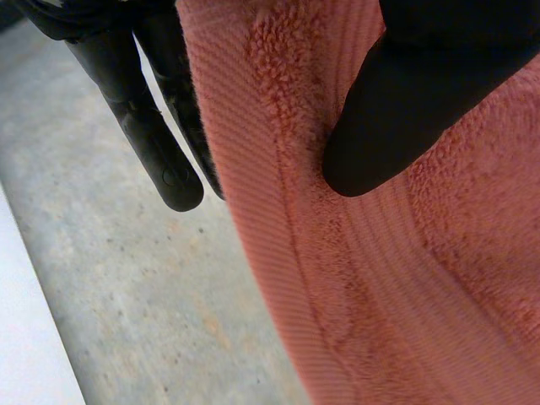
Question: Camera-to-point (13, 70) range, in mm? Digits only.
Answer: 951

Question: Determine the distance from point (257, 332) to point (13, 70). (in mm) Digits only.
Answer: 1032

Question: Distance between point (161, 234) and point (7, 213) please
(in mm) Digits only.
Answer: 357

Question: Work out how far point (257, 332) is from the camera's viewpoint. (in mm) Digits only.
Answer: 511

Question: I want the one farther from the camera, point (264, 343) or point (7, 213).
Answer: point (7, 213)

